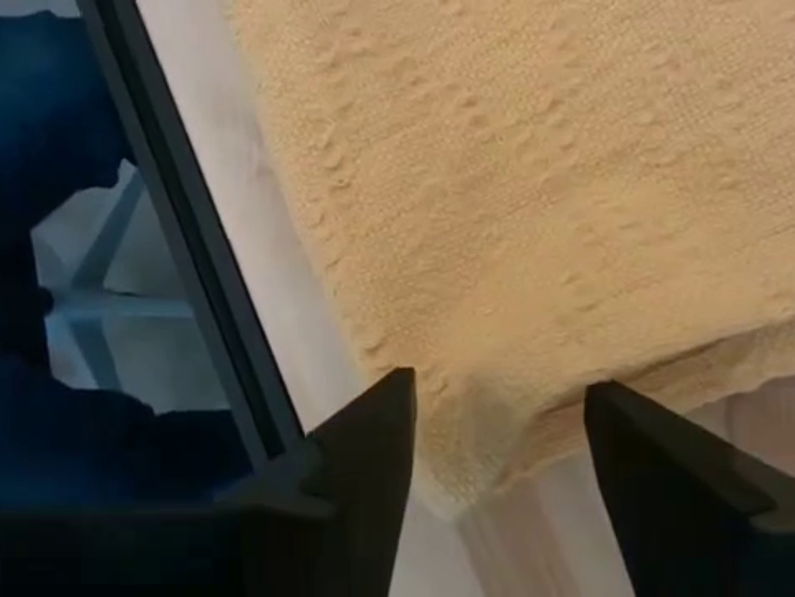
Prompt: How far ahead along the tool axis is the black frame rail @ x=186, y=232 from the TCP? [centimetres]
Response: 7.1 centimetres

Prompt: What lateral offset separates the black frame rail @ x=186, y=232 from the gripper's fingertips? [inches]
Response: left: 3.8 inches

